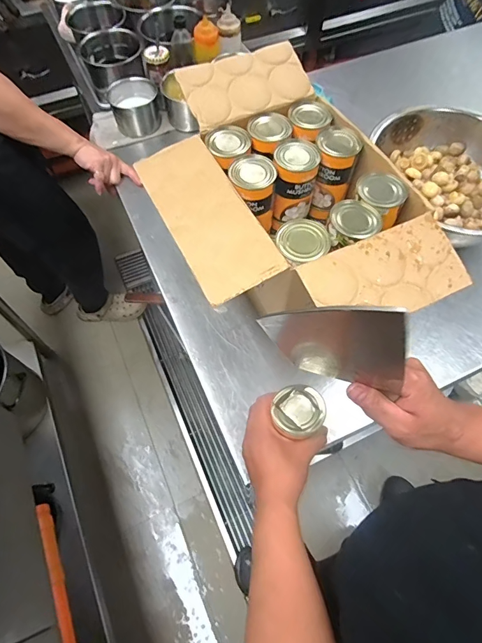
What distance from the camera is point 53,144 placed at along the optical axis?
0.836 m

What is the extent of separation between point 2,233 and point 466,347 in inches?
49.46

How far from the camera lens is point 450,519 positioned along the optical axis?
1.252 ft

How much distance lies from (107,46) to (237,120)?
647 mm

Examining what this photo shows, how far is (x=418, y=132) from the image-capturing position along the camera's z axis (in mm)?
848

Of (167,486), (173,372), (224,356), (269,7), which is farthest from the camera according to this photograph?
(269,7)

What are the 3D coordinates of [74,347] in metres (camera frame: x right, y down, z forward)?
(-0.684, 0.106, 1.622)

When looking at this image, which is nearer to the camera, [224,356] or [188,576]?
[224,356]

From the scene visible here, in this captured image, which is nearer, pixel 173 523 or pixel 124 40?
pixel 124 40

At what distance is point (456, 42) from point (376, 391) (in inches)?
49.37

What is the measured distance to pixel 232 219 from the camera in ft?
1.788

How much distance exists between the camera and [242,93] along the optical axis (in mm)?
664

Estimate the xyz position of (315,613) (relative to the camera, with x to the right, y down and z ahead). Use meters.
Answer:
(0.071, 0.280, 0.379)

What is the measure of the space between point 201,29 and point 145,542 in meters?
1.446

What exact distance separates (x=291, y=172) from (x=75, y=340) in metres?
1.308

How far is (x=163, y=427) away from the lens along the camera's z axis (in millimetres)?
1436

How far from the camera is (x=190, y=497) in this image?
53.06 inches

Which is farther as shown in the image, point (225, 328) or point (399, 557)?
point (225, 328)

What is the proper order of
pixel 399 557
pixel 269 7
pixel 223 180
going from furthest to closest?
pixel 269 7 → pixel 223 180 → pixel 399 557

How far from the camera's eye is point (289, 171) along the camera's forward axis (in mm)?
605

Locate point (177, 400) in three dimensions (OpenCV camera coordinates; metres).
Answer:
(-0.240, 0.300, 1.494)

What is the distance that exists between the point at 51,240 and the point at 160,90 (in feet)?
2.027

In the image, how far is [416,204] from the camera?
1.878 ft
